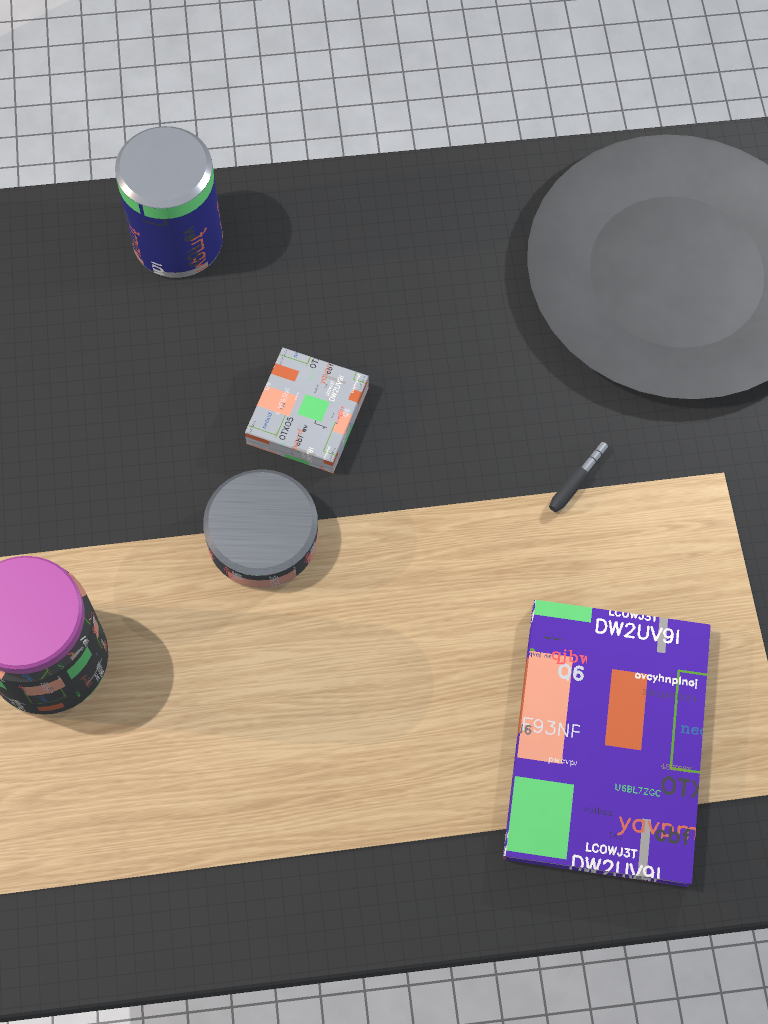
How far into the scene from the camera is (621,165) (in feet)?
4.445

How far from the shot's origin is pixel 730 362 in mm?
1287

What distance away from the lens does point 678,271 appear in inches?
52.25

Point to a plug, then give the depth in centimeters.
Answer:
(575,480), 124.4 centimeters

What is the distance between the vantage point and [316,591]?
1.219 meters

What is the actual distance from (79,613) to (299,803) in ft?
0.690

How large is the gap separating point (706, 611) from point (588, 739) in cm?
14.0

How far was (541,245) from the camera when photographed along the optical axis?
1322 millimetres

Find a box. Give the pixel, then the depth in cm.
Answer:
(307, 410), 125.4 cm

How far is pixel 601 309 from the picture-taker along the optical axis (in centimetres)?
131.2

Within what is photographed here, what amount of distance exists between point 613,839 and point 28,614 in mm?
433

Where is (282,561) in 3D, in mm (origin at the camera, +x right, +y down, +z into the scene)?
(-74, 36, 1191)

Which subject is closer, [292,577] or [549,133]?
[292,577]

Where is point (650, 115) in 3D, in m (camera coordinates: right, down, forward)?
(0.347, -0.516, 2.114)

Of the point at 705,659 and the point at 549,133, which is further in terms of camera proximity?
the point at 549,133

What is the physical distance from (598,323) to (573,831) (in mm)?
411

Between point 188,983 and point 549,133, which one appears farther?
point 549,133

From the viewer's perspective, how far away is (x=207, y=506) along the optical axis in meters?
1.210

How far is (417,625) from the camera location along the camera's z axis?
47.64 inches
